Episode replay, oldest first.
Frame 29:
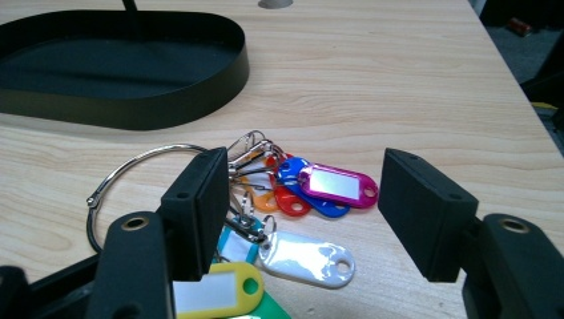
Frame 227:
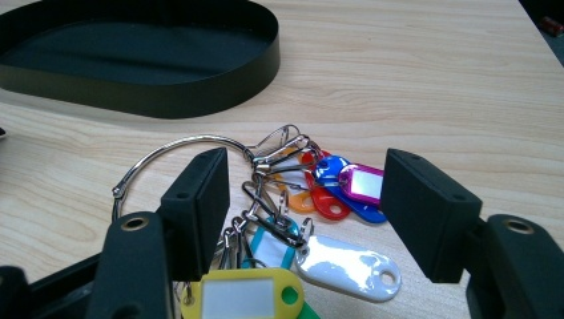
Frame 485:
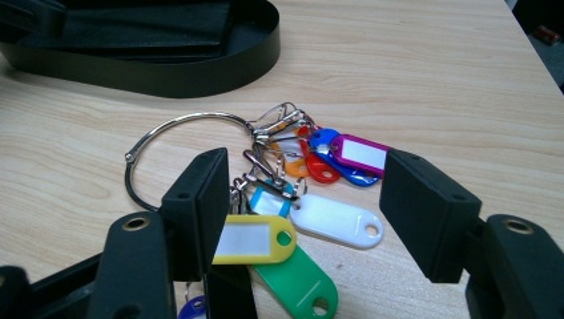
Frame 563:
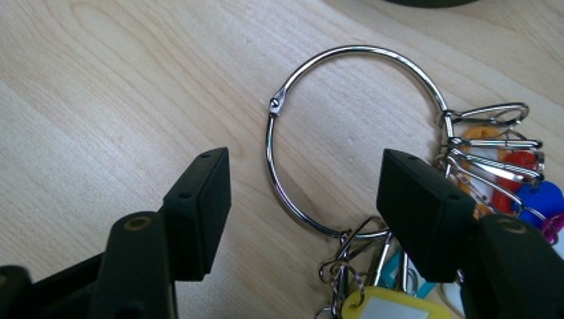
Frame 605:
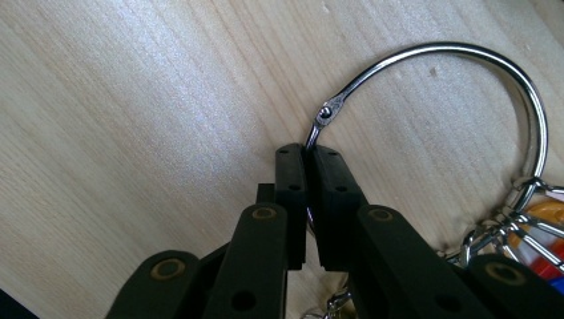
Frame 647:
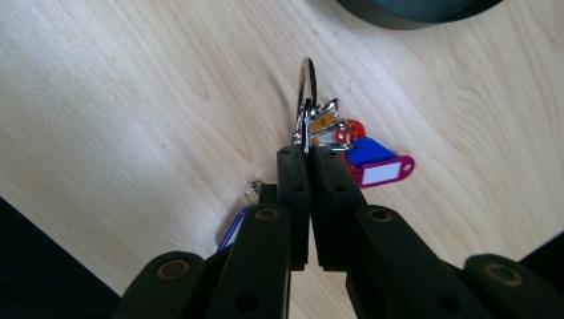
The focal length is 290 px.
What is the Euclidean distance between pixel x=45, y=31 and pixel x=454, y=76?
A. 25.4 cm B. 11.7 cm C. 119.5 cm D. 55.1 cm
A. 25.4 cm
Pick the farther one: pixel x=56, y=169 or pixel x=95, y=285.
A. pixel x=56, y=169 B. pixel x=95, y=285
B. pixel x=95, y=285
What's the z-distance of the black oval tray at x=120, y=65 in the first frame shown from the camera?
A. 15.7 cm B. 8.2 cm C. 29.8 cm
C. 29.8 cm
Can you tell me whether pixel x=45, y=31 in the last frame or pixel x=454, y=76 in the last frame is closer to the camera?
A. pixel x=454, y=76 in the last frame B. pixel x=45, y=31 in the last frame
B. pixel x=45, y=31 in the last frame
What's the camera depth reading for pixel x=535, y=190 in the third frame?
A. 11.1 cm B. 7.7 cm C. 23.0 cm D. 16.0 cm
D. 16.0 cm
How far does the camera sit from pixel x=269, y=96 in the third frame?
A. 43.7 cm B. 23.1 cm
B. 23.1 cm
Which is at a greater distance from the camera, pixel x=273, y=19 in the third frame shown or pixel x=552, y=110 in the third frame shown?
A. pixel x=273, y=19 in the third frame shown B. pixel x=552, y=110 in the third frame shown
A. pixel x=273, y=19 in the third frame shown
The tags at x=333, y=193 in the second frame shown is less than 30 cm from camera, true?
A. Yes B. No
A. Yes
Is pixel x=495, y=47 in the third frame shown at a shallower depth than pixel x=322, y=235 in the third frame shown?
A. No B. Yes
A. No
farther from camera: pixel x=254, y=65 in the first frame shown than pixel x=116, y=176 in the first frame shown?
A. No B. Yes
B. Yes
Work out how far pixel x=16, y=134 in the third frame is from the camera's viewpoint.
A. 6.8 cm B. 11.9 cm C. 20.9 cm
C. 20.9 cm
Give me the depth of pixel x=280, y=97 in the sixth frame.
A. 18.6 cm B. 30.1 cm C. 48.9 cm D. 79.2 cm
A. 18.6 cm
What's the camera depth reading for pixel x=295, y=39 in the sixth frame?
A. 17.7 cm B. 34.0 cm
A. 17.7 cm
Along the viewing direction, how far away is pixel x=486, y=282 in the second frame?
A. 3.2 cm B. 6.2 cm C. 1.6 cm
B. 6.2 cm
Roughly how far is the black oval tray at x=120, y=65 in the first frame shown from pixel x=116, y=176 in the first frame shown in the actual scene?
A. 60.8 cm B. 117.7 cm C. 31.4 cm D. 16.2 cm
D. 16.2 cm
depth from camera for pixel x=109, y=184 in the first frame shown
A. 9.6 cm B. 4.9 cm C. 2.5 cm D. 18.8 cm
D. 18.8 cm
